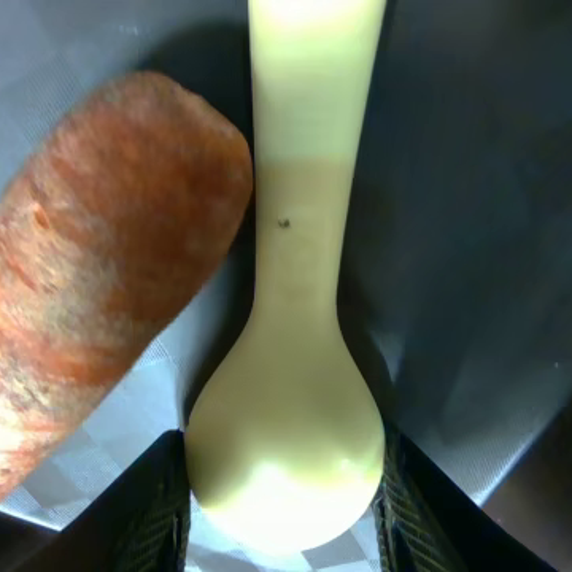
Aiming the tool tip at the carrot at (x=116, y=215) without moving forward requires 1.6 centimetres to the left and 5.5 centimetres up.
